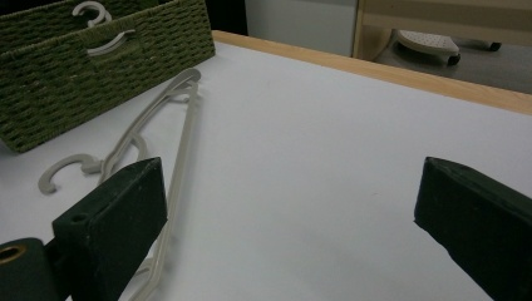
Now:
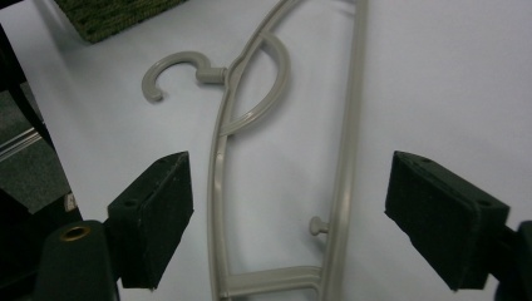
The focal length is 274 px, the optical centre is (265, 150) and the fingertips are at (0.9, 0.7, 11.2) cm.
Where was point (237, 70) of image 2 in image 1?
[111, 160]
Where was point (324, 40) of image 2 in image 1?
[172, 133]
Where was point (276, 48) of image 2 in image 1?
[139, 143]
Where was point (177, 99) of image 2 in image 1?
[67, 189]
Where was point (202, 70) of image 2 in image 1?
[86, 165]
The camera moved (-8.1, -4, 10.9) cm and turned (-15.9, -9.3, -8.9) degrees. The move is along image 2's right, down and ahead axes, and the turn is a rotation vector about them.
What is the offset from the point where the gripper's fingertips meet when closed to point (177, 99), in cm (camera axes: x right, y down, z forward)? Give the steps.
In image 1: (67, 189)
Lens distortion: too large to triangulate
Depth by eye ~ 23.1 cm
Right of the camera = (x - centre x) * depth / focal length = (177 - 265) * 23.1 / 274 = -7.4 cm
Down from the camera = (y - centre y) * depth / focal length = (99 - 150) * 23.1 / 274 = -4.3 cm
From the fingertips = (right, down, depth) - fingertips = (-7.4, -4.3, 23.1) - (0.9, 0.7, 11.2) = (-8.3, -5.0, 11.9) cm
Between the fingers? no
